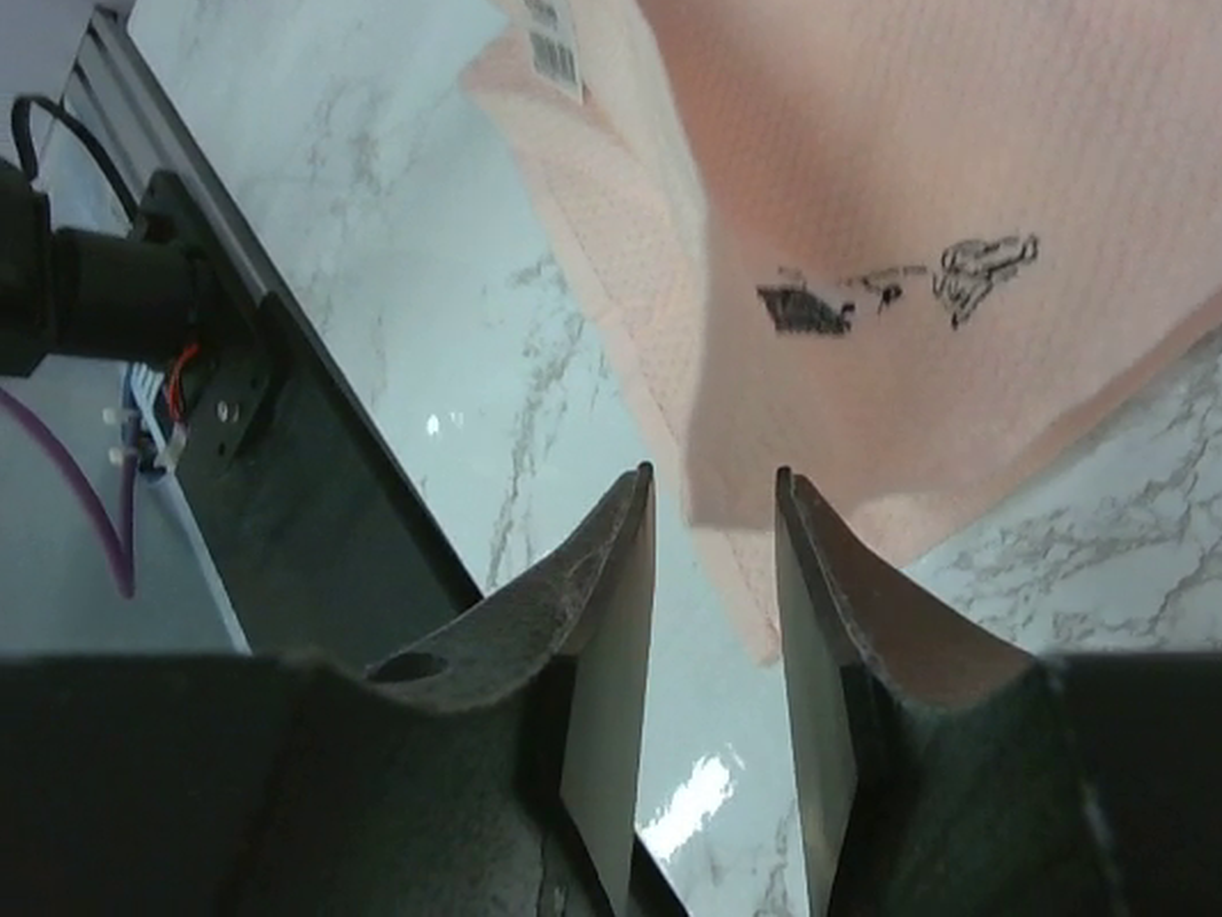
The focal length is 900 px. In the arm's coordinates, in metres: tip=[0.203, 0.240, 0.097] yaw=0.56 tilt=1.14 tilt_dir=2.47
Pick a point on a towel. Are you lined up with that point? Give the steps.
Towel: at (909, 124)
Spot straight below the gripper: (935, 500)
Gap right in the image ≈ -0.001 m
Gap up in the image ≈ 0.098 m
Image right, in the arm's axes = (cos(yaw), sin(yaw)) = (cos(0.56), sin(0.56)) = (0.847, 0.531)
Image up, in the arm's axes = (-sin(yaw), cos(yaw)) = (-0.531, 0.847)
Move = gap right * image right + gap up * image up = -0.001 * (0.847, 0.531) + 0.098 * (-0.531, 0.847) = (-0.053, 0.082) m
New position = tip + move = (0.203, 0.240) + (-0.053, 0.082) = (0.150, 0.322) m
Distance to move = sqrt((-0.053)^2 + 0.082^2) = 0.098 m
Lined up (within 0.02 m)? 0.098 >= 0.02, so no
